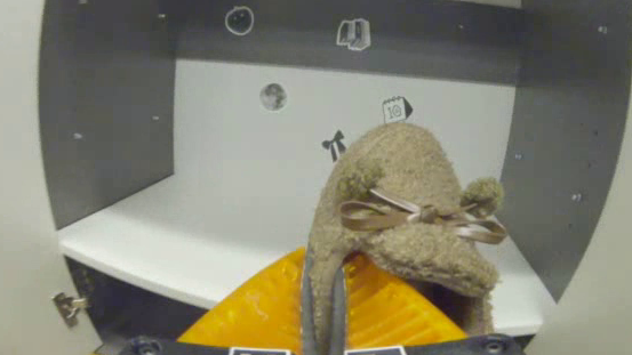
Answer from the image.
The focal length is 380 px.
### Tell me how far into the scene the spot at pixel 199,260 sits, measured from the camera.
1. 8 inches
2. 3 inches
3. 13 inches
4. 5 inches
3

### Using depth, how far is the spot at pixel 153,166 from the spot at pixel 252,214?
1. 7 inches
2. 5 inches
1

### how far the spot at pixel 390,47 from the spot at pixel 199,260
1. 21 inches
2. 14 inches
2

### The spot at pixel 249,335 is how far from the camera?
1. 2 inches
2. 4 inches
2

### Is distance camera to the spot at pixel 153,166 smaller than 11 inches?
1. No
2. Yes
1

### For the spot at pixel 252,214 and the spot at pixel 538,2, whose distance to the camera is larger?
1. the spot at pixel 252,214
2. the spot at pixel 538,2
1

